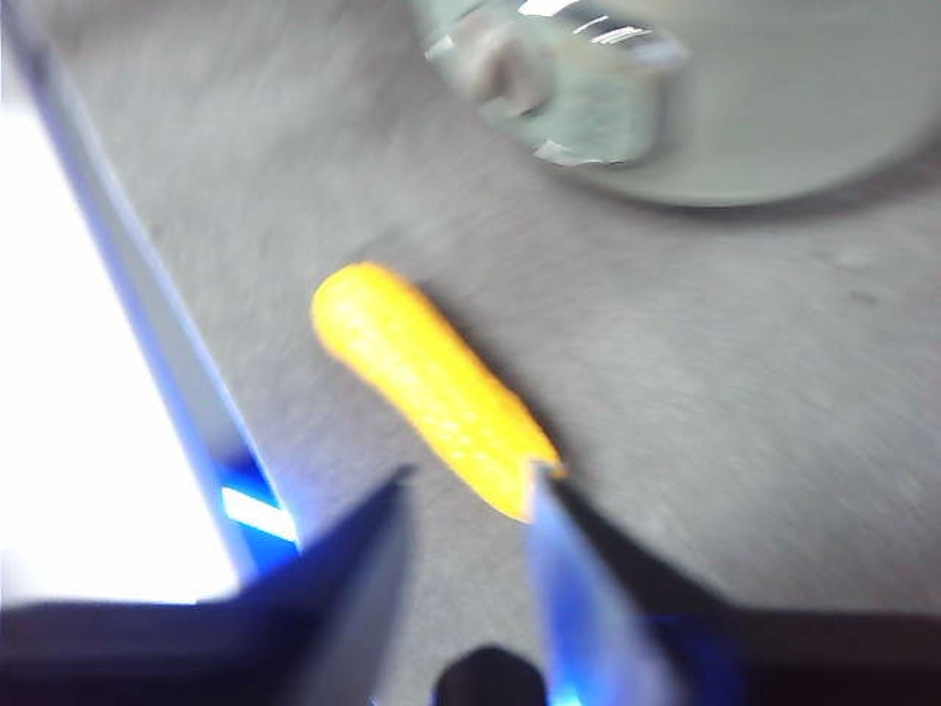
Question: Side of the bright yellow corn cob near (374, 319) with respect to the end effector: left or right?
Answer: Hmm, left.

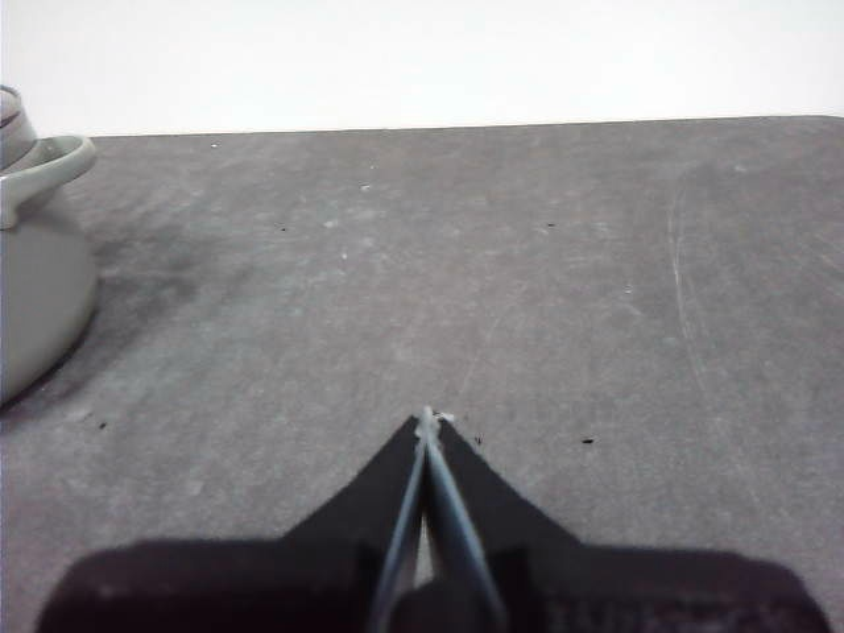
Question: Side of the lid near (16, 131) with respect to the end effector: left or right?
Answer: Hmm, left.

